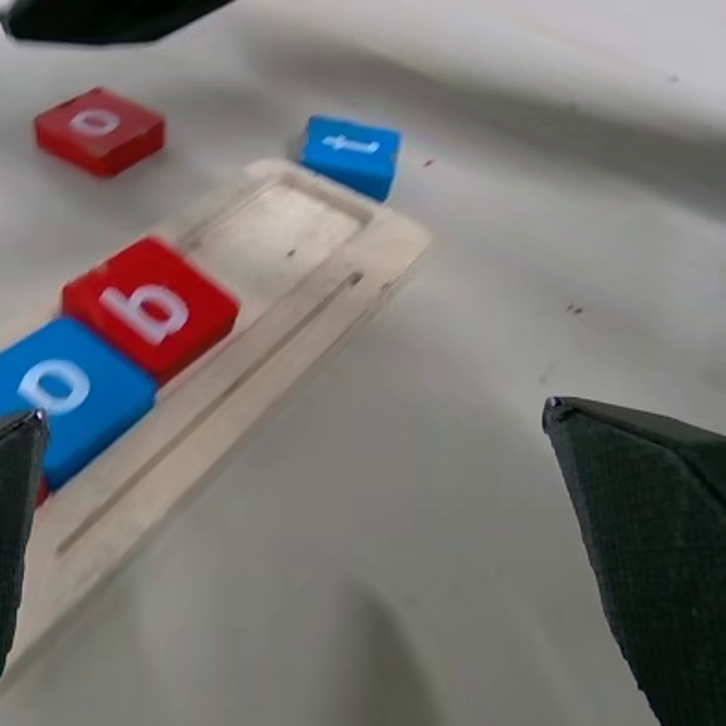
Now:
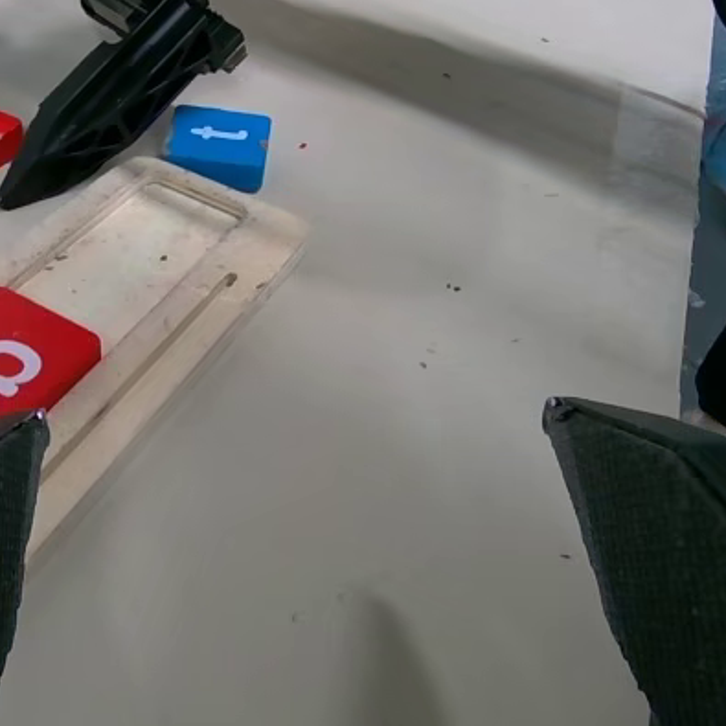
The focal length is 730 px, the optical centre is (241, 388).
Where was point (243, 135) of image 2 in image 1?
[374, 146]
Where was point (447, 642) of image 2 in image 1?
[560, 637]
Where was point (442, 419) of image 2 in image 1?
hidden
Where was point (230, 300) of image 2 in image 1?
[356, 296]
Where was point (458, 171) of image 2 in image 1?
[582, 199]
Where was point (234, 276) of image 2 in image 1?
[360, 275]
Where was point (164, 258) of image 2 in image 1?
[292, 253]
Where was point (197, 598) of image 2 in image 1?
[317, 565]
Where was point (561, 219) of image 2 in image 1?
[686, 253]
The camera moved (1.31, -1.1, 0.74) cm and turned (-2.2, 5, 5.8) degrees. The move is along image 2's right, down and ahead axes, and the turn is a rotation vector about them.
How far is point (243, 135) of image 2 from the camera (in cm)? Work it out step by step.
Match in image 1: (374, 146)
Lens distortion: small
Corrected for the turn = (374, 146) rotated by (2.2, -5, -5.8) degrees = (284, 108)
Parallax in x = 284 − 243 = 41 px
Pixels from centre = 284 − 241 = 43 px
Depth = (focal length × move right − pixels from centre × move ahead) / parallax = (730 × 1.31 − 43 × 0.74) / 41 = (956.3 − 31.82) / 41 = 924.48 / 41 = 22.5 cm
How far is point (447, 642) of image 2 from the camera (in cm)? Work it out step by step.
Match in image 1: (560, 637)
Lens distortion: small
Corrected for the turn = (560, 637) rotated by (2.2, -5, -5.8) degrees = (505, 570)
Parallax in y = 570 − 642 = -72 px
Pixels from centre = 570 − 388 = 182 px
Depth = (focal length × move down − pixels from centre × move ahead) / parallax = (730 × (-1.1) − 182 × 0.74) / (-72) = (-803 − 134.68) / (-72) = -937.68 / (-72) = 13.0 cm
